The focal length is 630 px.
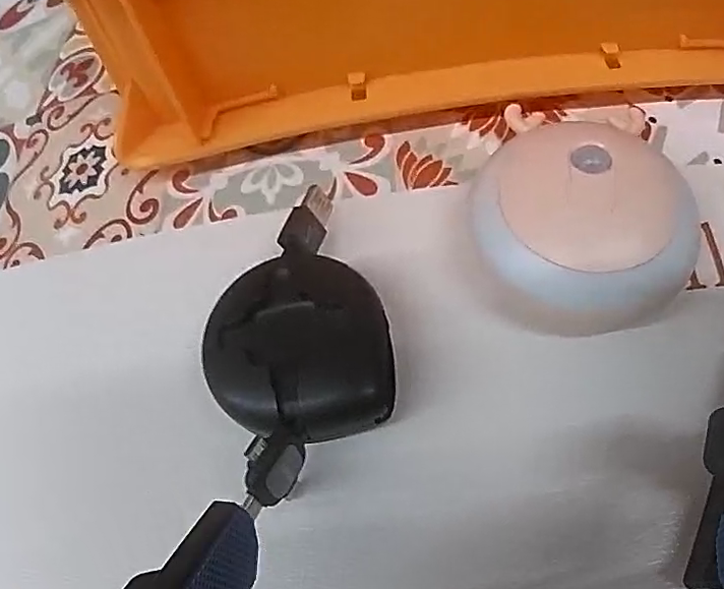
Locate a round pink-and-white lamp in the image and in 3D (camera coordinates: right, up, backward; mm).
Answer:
[587,238], at (61, 16, -162)

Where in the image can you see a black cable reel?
(297,350)

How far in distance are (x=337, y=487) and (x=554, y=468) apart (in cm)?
6.2

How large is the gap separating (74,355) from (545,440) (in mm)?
165

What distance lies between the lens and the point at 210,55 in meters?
0.204

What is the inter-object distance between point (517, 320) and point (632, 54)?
0.117 m

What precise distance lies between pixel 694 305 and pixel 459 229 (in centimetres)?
8.1

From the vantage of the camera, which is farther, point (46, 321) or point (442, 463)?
point (46, 321)

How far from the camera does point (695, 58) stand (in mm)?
206

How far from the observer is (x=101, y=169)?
0.254 m

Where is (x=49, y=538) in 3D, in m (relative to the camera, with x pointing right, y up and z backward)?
(-0.110, -0.078, -0.182)

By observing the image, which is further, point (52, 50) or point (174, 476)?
point (52, 50)

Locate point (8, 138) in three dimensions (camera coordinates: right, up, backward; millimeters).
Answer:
(-188, 82, -283)

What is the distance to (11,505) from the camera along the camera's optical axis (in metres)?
0.190

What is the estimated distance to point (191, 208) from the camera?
0.232 m

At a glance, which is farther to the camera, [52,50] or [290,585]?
[52,50]

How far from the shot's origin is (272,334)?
0.172 meters

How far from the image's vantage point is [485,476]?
167 millimetres

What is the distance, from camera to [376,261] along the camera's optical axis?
206mm
